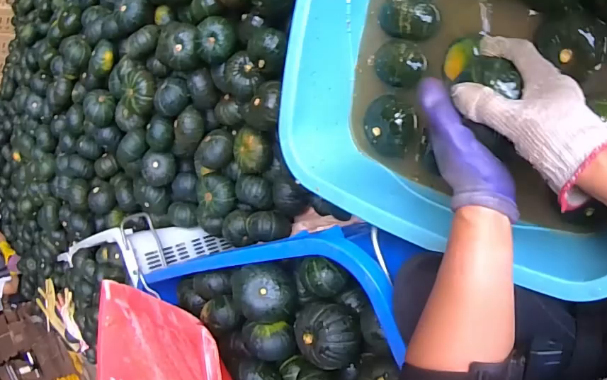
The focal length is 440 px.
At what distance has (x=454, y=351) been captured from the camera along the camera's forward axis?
327 millimetres

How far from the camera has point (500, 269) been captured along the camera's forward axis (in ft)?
1.140

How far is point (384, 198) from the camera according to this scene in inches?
19.90

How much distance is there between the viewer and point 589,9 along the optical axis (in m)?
0.358

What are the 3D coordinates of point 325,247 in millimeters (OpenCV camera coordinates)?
(23, 64, 497)

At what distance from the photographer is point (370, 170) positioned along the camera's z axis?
56.6 cm

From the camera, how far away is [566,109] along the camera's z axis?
0.936ft

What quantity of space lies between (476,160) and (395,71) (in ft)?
0.787

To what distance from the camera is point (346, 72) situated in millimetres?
586

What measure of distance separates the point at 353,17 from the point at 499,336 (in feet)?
1.432

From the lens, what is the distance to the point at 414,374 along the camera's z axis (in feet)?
1.126

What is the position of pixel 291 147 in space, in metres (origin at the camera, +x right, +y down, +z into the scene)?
(-0.015, -0.053, 0.551)

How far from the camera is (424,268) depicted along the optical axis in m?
0.421

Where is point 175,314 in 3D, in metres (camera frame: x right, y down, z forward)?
(-0.194, 0.179, 0.594)
